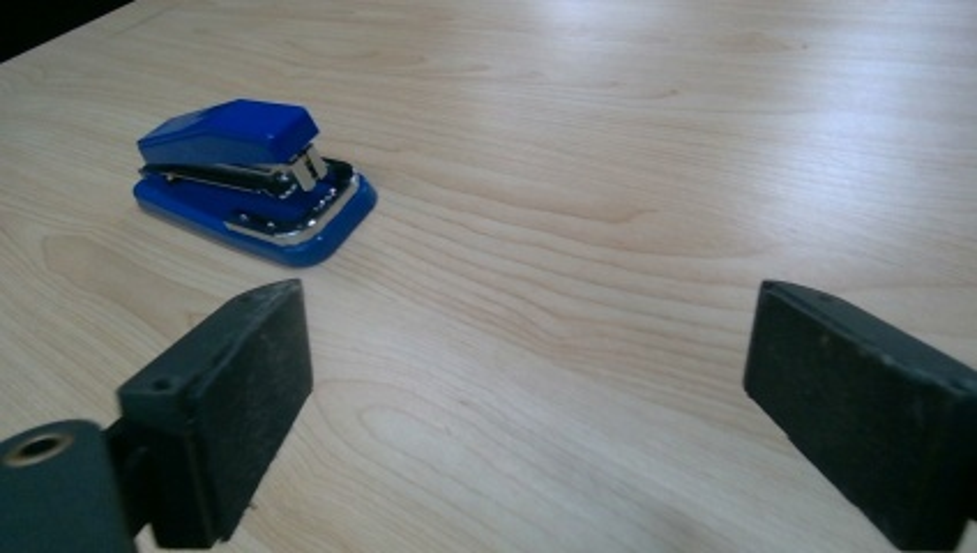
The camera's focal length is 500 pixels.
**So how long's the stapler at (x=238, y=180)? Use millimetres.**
112 mm

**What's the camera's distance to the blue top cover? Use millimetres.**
202 mm

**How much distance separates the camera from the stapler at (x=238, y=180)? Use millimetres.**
229 mm

